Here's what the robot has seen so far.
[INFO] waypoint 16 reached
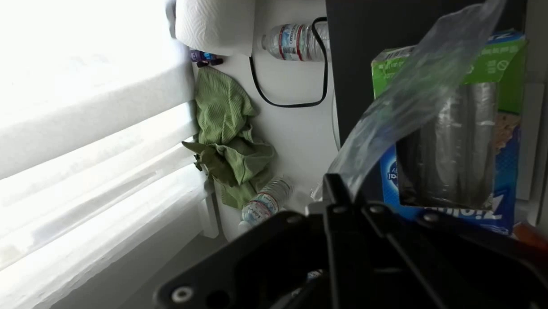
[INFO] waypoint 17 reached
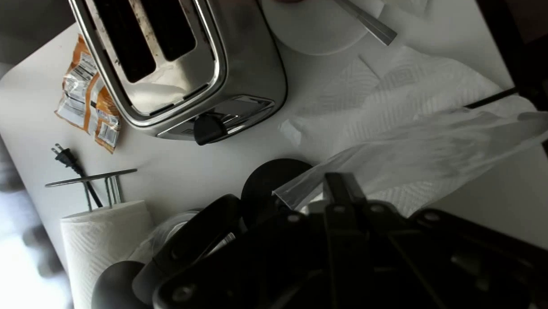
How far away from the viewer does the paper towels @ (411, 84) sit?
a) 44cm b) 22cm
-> a
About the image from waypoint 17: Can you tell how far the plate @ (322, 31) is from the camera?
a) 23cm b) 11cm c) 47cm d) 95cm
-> c
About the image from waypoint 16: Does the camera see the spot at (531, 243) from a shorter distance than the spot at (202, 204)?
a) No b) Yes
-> b
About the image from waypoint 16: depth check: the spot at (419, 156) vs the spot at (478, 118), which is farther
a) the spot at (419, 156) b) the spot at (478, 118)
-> a
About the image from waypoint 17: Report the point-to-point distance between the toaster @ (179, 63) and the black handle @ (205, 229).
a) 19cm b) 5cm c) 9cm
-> a
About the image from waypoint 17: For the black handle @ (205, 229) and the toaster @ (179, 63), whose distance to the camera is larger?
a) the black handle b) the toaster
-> a
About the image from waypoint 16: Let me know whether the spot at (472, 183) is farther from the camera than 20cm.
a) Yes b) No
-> a
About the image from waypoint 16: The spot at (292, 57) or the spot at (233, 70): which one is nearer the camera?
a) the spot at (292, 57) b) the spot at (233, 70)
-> a
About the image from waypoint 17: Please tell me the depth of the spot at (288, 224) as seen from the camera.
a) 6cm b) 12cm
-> b
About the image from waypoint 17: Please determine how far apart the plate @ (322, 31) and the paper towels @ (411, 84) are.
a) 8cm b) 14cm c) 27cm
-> b
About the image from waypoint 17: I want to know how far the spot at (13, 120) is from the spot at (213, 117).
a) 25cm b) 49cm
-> b
